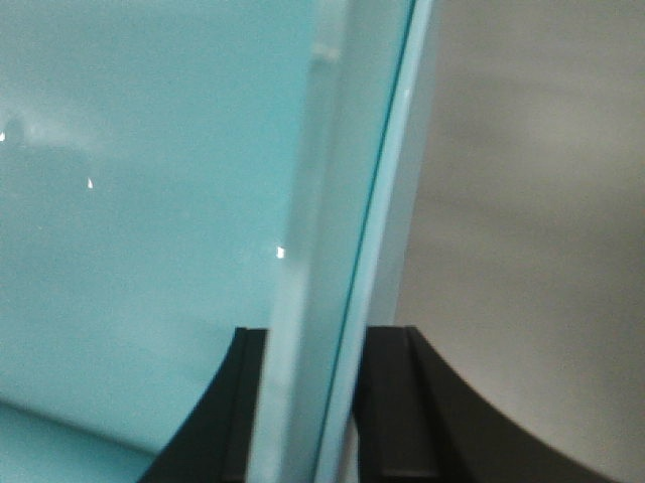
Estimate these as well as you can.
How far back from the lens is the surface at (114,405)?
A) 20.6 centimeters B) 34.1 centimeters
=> A
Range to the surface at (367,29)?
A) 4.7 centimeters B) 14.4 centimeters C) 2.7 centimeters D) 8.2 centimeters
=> D
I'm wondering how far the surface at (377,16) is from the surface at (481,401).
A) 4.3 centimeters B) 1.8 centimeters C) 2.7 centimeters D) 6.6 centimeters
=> D
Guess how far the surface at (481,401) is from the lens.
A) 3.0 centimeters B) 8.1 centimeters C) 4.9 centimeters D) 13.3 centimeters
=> B
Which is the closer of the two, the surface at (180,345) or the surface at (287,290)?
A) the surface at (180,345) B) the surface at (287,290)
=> B
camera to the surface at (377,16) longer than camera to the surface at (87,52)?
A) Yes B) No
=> B
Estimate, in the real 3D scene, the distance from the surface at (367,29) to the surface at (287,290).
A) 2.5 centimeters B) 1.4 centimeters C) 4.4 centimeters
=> C
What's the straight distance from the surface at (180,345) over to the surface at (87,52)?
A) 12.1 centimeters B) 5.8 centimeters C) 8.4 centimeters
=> A
